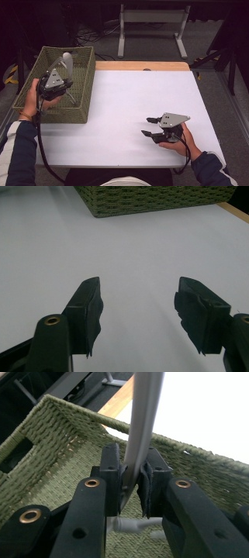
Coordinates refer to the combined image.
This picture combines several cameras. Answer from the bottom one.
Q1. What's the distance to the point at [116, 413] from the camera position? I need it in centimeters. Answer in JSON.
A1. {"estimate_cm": 43.3}

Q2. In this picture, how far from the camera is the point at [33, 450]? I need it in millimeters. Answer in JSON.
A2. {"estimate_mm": 334}

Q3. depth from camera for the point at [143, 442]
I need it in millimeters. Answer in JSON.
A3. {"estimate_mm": 88}

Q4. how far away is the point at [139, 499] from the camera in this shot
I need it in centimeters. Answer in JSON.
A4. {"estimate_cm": 26.0}

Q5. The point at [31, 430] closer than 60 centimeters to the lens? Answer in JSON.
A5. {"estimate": true}

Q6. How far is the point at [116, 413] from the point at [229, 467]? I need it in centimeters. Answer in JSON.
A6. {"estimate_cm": 35.3}

